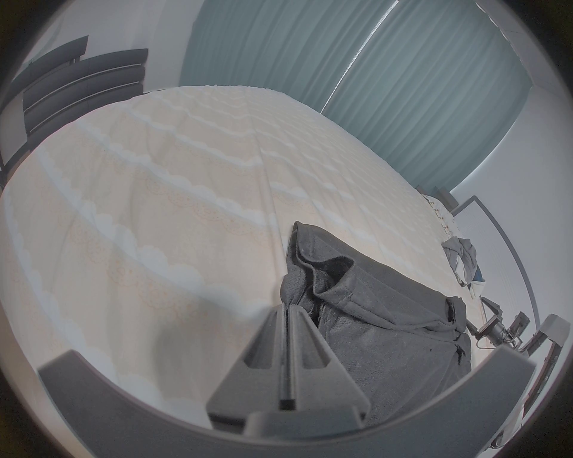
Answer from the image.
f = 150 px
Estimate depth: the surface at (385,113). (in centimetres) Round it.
The surface at (385,113) sits about 102 cm away.
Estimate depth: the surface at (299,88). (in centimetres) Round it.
The surface at (299,88) sits about 107 cm away.
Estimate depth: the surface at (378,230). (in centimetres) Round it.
The surface at (378,230) sits about 25 cm away.
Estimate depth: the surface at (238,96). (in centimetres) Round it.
The surface at (238,96) sits about 37 cm away.
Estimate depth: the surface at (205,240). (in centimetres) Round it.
The surface at (205,240) sits about 11 cm away.
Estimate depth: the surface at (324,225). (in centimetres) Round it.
The surface at (324,225) sits about 18 cm away.
